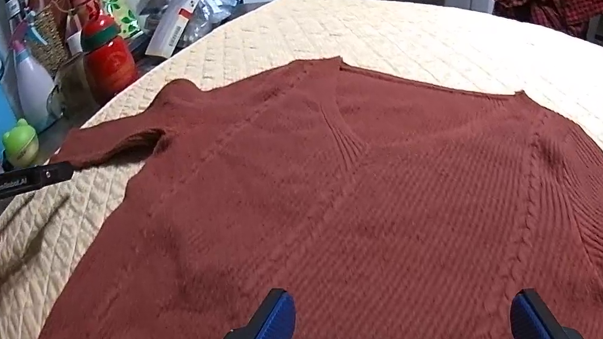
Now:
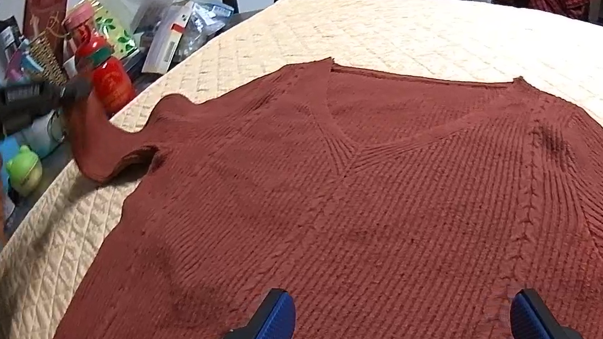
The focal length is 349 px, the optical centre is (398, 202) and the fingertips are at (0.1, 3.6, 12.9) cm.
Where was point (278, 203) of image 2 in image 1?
[288, 194]
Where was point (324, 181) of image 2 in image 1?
[333, 176]
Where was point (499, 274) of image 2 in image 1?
[498, 273]
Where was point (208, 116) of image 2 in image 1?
[215, 104]
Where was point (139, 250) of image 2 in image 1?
[144, 231]
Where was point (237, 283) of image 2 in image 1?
[248, 269]
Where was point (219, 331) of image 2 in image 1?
[229, 314]
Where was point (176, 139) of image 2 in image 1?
[183, 124]
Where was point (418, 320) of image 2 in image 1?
[424, 311]
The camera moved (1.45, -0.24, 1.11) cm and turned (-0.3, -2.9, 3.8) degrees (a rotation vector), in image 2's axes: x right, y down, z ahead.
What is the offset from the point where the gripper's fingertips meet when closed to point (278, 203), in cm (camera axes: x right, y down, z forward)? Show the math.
In image 1: (288, 194)
Lens distortion: small
With the camera's turn undone = (288, 194) rotated by (0.3, 2.9, -3.8) degrees = (307, 199)
Parallax in x = 307 − 278 = 29 px
Pixels from centre = 307 − 398 = -91 px
Depth = (focal length × move right − pixels from centre × move ahead) ÷ parallax = (349 × 1.45 − (-91) × 1.11) ÷ 29 = (506.05 − (-101.01)) ÷ 29 = 607.06 ÷ 29 = 20.9 cm
Right of the camera ≈ -7.5 cm
Down from the camera ≈ 0.0 cm
From the fingertips = (right, down, depth) − fingertips = (-7.5, 0.0, 20.9) − (0.1, 3.6, 12.9) = (-7.6, -3.6, 8.0) cm
Would the fingertips close on that exact spot? no
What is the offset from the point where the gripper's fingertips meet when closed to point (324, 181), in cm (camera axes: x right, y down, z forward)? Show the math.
In image 1: (333, 176)
Lens distortion: small
With the camera's turn undone = (333, 176) rotated by (0.3, 2.9, -3.8) degrees = (349, 178)
Parallax in x = 349 − 324 = 25 px
Pixels from centre = 349 − 398 = -49 px
Depth = (focal length × move right − pixels from centre × move ahead) ÷ parallax = (349 × 1.45 − (-49) × 1.11) ÷ 25 = (506.05 − (-54.39)) ÷ 25 = 560.44 ÷ 25 = 22.4 cm
Right of the camera = (x − centre x) × depth ÷ focal length = (324 − 398) × 22.4 ÷ 349 = -4.7 cm
Down from the camera = (y − centre y) × depth ÷ focal length = (181 − 202) × 22.4 ÷ 349 = -1.3 cm
From the fingertips = (right, down, depth) − fingertips = (-4.7, -1.3, 22.4) − (0.1, 3.6, 12.9) = (-4.8, -4.9, 9.5) cm
Would the fingertips close on that exact spot? no
